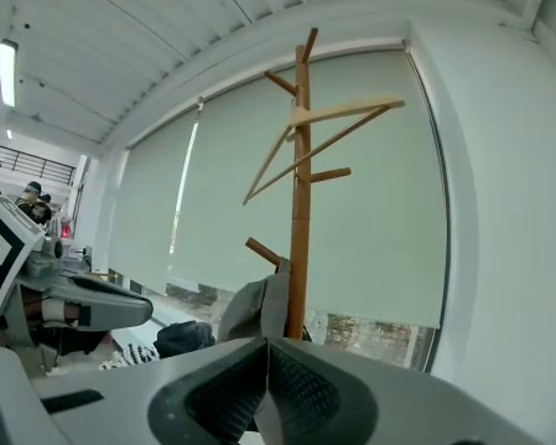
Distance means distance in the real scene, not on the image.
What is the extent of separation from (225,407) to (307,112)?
0.399 metres

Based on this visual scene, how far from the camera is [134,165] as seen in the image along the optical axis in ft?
7.404

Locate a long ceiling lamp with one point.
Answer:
(5,73)

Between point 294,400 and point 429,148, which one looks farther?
point 429,148

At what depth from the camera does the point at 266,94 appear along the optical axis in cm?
133.1

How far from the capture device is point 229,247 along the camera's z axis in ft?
3.796

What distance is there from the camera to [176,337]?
87.1 cm

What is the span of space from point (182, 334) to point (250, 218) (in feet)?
2.689

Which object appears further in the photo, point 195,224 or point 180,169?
point 180,169

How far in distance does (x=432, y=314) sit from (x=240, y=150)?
145.6 centimetres

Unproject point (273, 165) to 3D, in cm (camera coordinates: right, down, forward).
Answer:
(-2.8, -35.0, 114.4)

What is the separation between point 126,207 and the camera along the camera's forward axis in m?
2.093

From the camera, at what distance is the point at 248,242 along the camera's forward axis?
0.306 metres

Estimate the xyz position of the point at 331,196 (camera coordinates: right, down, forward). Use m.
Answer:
(0.267, -0.133, 0.936)

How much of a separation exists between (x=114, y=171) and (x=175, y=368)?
364.2 centimetres

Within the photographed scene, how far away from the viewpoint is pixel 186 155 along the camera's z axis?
163.3 cm

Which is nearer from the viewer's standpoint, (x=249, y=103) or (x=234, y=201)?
(x=234, y=201)

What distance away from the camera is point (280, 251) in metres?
0.994
